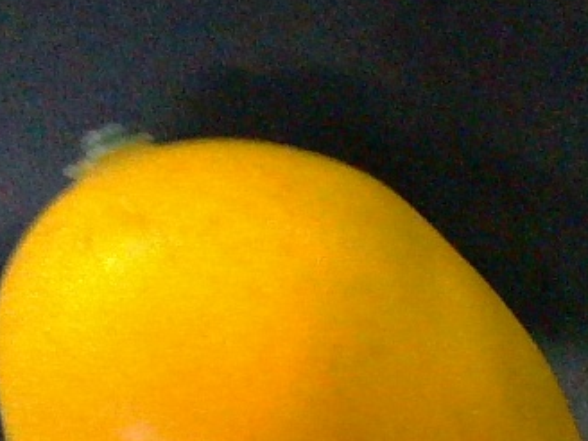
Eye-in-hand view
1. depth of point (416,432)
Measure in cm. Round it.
6 cm.
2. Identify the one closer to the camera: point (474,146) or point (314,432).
Point (314,432).
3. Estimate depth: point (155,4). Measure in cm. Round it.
11 cm.
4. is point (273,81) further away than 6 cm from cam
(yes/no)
Yes.
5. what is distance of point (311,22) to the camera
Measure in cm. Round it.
11 cm.
